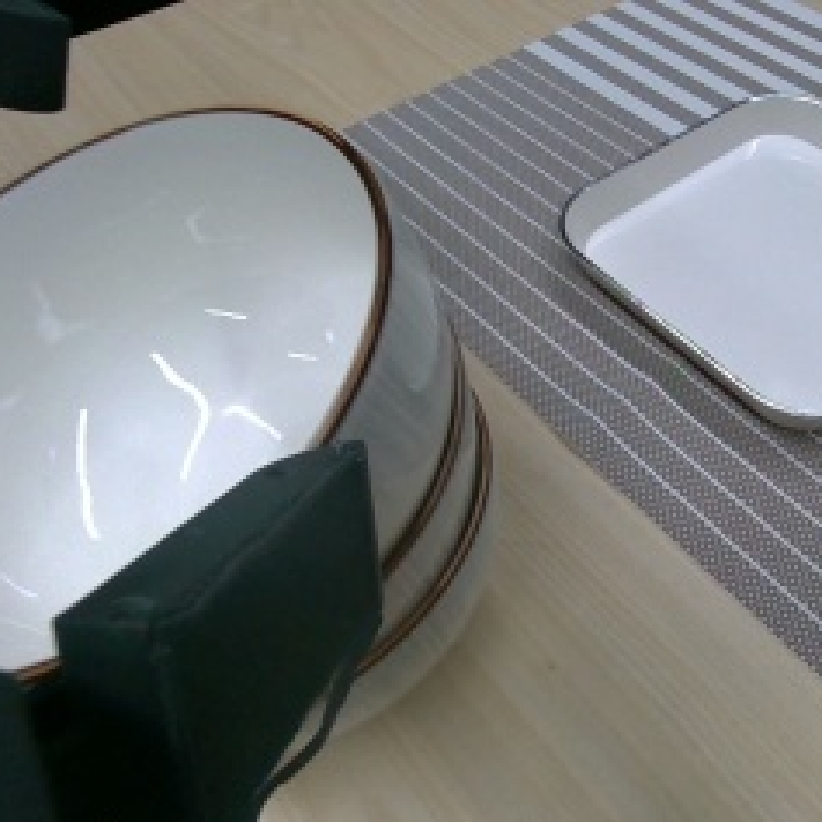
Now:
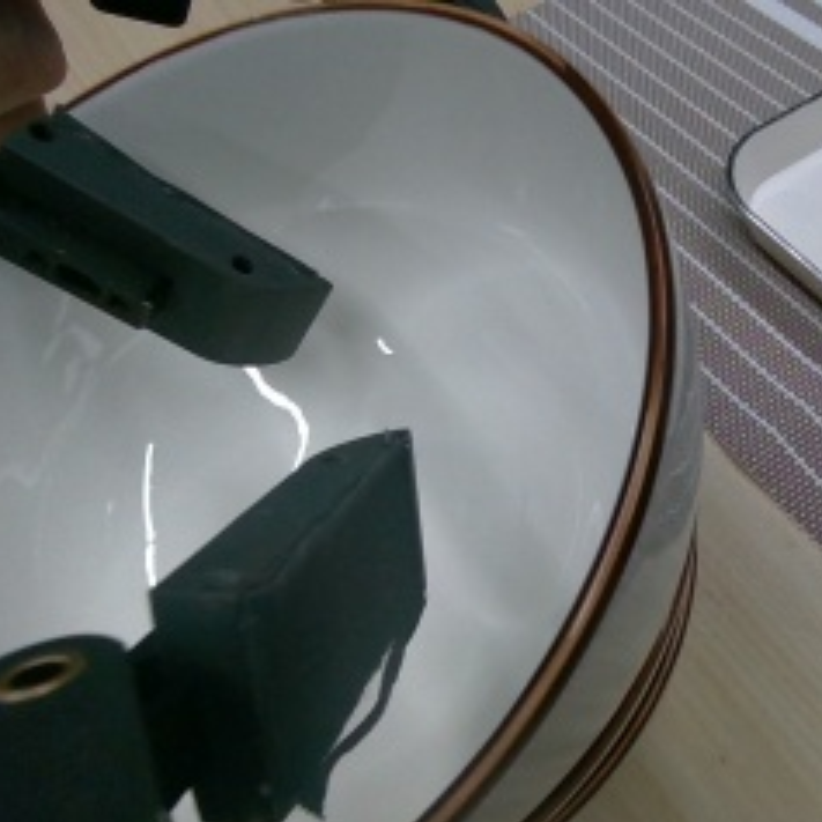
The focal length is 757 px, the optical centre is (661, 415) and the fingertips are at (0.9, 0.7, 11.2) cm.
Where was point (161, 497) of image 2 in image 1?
[92, 457]
